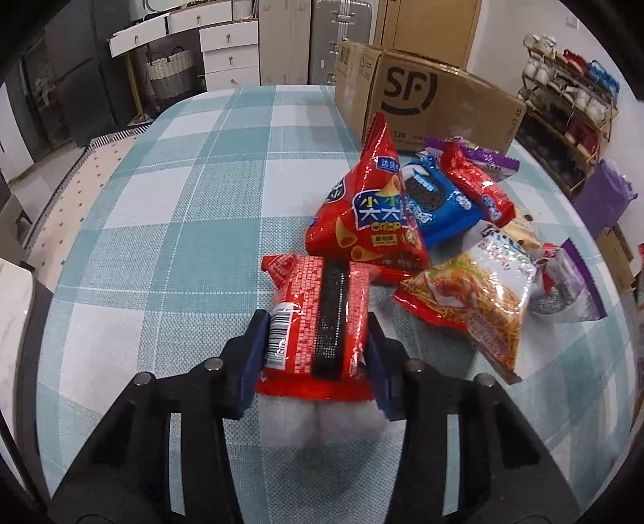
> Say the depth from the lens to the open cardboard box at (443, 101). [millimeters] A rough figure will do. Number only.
229
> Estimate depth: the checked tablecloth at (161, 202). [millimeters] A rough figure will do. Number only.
220
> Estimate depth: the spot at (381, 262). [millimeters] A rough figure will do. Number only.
160
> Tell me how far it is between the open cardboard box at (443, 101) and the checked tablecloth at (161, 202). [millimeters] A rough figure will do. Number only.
343
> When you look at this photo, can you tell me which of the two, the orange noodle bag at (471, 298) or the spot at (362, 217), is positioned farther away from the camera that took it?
spot at (362, 217)
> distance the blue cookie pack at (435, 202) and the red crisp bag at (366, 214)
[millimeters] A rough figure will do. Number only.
78
